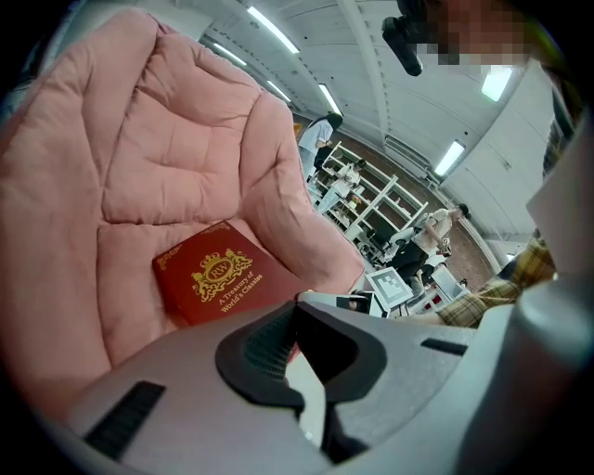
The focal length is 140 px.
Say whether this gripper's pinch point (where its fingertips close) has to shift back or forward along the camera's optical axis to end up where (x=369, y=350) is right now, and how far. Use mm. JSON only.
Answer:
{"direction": "back", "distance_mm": 64}

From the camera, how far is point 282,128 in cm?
41.2

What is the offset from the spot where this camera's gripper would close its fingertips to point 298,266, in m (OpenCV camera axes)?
(-0.002, 0.023, 0.229)

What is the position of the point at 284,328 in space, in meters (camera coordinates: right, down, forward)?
(-0.008, 0.065, 0.087)

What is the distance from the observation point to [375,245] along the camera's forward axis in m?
3.09

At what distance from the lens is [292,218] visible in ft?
1.15

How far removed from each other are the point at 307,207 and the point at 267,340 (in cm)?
34.7

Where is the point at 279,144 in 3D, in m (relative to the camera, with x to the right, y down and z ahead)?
(-0.052, -0.298, 0.408)

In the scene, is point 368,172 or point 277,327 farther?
point 368,172

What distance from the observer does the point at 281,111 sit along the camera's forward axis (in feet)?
1.38

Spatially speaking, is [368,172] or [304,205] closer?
[304,205]

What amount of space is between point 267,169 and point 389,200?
3.80 metres

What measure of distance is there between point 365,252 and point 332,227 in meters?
3.42

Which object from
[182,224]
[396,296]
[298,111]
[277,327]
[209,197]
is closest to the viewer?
[277,327]

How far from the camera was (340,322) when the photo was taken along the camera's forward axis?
2.76 inches

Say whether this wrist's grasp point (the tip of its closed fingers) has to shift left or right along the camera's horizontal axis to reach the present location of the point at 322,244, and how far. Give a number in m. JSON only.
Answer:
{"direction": "right", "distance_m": 0.055}

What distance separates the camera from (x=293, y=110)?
14.711 ft

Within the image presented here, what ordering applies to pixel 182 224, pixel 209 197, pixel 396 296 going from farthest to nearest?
pixel 209 197 → pixel 182 224 → pixel 396 296

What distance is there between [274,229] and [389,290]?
28.8cm

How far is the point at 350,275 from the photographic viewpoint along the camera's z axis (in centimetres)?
33.2

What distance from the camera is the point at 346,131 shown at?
402.5 centimetres

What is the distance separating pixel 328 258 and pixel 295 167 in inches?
11.89

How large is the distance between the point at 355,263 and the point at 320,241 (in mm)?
107

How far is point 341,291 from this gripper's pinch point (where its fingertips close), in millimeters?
264

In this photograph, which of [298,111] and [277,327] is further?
[298,111]

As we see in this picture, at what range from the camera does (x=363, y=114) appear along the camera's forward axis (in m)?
2.82

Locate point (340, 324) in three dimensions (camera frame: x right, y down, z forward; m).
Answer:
(0.025, 0.049, 0.068)
